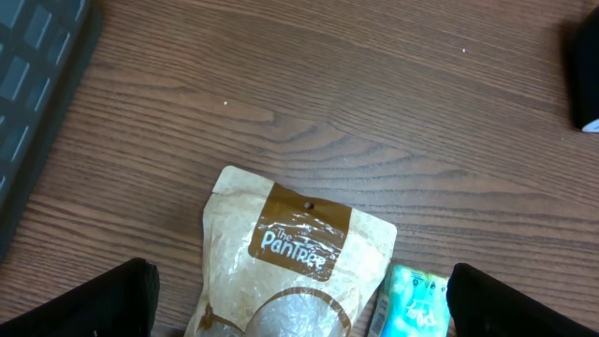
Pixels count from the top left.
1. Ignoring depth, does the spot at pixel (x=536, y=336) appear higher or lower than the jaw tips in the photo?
In the photo, the spot at pixel (x=536, y=336) appears lower than the jaw tips.
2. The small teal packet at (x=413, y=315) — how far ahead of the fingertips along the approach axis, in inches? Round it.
Approx. 3 in.
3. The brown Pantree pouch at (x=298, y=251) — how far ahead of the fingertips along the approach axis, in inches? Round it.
Approx. 4 in.
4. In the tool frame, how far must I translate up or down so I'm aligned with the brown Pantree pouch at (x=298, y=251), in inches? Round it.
Move the gripper 3 in down.
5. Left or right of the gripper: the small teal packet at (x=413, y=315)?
Looks like right.
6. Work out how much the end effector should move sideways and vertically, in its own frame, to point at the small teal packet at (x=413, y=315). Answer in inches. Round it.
It's 3 in right and 5 in down in the gripper's frame.
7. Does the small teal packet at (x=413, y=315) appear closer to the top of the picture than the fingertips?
No.
